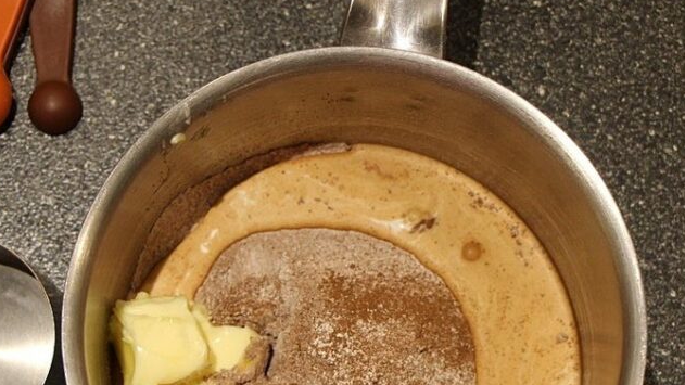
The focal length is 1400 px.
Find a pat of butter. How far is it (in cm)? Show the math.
Pixel: (177, 353)
Edges: (112, 322), (233, 384)
Span in pixels = √((233 - 112)² + (384 - 322)²) = 136 px
Actual span ≈ 4.2 cm
Depth = focal length · actual span / span in pixels = 1400 · 4.2 / 136 = 43.2 cm
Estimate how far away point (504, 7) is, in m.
0.483
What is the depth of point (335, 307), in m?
0.446
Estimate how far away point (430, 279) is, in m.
0.454
